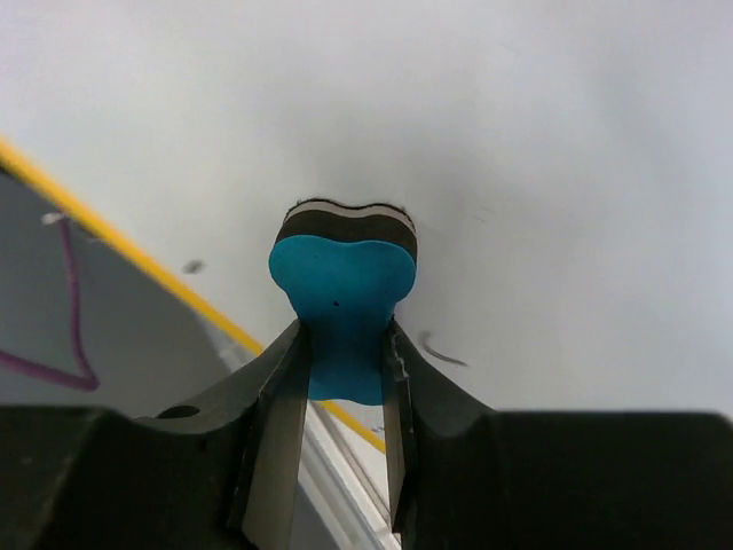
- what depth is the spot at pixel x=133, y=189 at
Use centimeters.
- ~13 centimeters
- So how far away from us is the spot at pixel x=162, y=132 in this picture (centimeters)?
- ~12 centimeters
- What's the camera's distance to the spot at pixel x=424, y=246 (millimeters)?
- ~148 millimeters
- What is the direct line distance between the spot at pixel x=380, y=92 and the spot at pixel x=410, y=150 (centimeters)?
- ~2 centimeters
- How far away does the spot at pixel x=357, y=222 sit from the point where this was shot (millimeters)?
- ~116 millimeters
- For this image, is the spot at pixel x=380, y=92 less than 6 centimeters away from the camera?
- No
